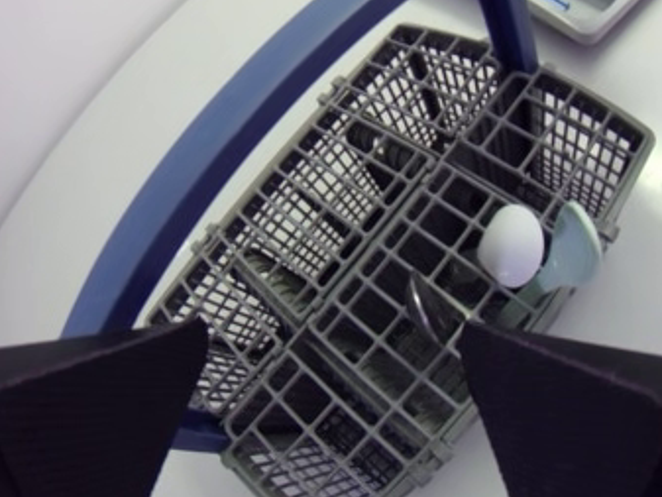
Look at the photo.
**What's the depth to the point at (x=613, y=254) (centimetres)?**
Somewhere near 24 centimetres.

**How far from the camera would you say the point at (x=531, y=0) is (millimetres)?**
Close to 287 millimetres.

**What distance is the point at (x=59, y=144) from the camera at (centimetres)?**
Estimated at 59 centimetres.

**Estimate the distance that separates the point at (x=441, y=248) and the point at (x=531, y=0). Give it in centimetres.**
My estimate is 25 centimetres.

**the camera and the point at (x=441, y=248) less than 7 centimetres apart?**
No.

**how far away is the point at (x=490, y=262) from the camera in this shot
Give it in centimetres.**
Close to 15 centimetres.

